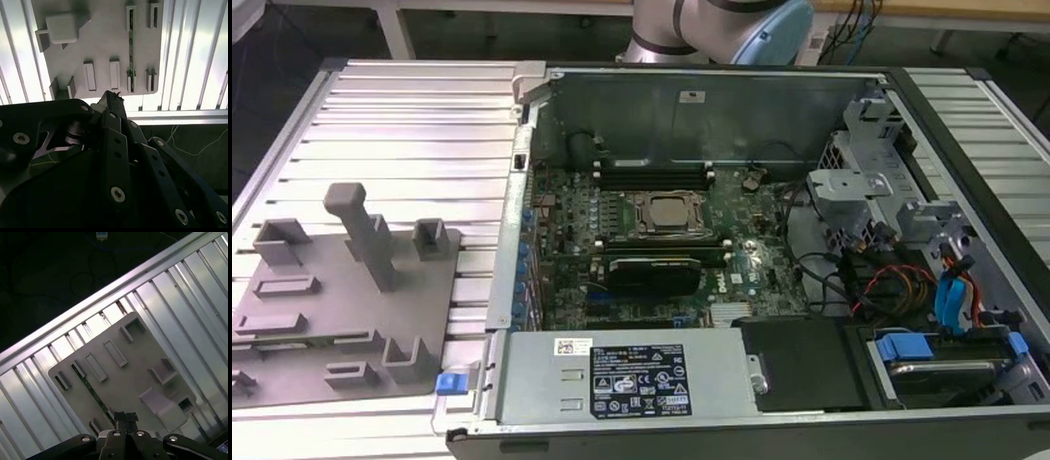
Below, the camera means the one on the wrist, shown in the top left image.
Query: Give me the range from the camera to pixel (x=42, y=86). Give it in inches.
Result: 14.7
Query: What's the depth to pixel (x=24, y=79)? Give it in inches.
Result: 14.3
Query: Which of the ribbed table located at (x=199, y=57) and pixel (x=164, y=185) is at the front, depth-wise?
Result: pixel (x=164, y=185)
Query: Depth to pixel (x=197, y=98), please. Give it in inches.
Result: 15.5
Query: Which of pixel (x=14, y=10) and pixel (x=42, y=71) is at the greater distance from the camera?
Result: pixel (x=42, y=71)
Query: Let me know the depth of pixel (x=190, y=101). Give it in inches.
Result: 15.6
